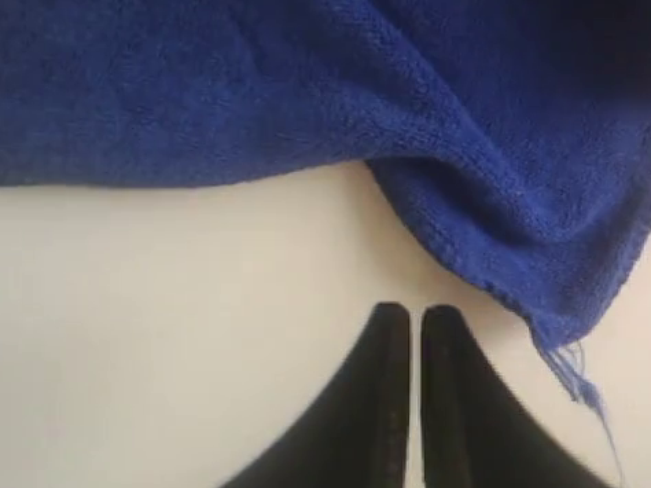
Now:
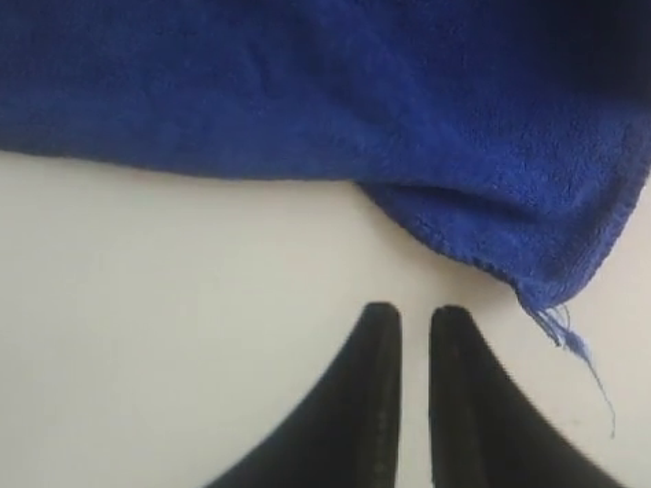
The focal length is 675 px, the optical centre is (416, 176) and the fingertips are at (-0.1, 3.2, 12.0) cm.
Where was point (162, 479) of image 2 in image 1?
out of view
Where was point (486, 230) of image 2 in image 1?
[496, 248]
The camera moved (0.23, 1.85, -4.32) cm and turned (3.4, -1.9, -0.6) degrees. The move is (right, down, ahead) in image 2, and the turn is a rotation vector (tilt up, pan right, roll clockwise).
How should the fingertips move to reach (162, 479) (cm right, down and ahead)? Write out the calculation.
In image 1: out of view, so can't triangulate
Depth ≈ 22.7 cm
Right of the camera ≈ -8.4 cm
Down from the camera ≈ 10.1 cm
Offset = (right, down, depth) − fingertips = (-8.4, 10.1, 22.7) − (-0.1, 3.2, 12.0) = (-8.3, 6.9, 10.7) cm
Between the fingers? no
